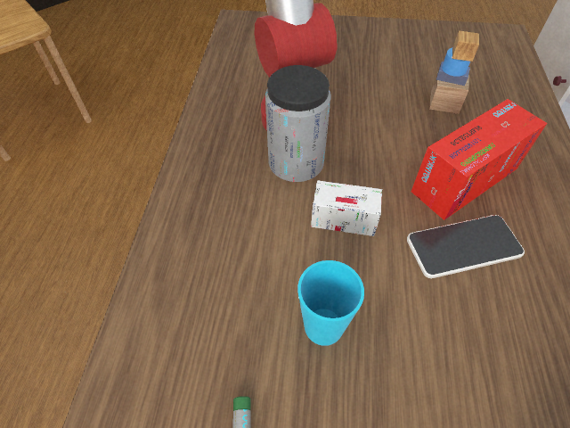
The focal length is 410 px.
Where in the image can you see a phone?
[464, 246]

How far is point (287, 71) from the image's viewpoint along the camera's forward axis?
554mm

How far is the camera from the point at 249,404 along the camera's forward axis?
44.1 cm

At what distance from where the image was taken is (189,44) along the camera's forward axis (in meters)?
2.344

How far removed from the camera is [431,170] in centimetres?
56.8

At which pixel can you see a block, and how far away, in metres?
(448, 96), 0.709 metres

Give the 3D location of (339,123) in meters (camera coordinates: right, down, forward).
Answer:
(0.095, -0.157, 0.719)

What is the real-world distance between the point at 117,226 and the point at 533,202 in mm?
1427

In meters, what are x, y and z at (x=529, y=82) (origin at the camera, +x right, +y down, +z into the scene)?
(0.462, -0.248, 0.783)

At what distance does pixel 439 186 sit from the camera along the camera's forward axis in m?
0.570

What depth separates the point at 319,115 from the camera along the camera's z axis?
0.540m

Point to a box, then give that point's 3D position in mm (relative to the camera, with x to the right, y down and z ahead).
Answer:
(346,208), at (81, -8, 544)

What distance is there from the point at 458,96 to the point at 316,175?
11.41 inches

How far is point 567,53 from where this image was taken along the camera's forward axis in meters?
1.191

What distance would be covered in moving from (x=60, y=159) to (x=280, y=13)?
1601mm

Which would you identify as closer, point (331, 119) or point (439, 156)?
point (439, 156)

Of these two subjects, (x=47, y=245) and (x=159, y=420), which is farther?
(x=47, y=245)

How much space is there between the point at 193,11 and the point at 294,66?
232.6cm

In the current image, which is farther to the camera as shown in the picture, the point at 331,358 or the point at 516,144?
the point at 516,144

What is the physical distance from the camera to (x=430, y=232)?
0.575 m

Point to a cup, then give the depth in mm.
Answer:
[329, 300], 496 mm
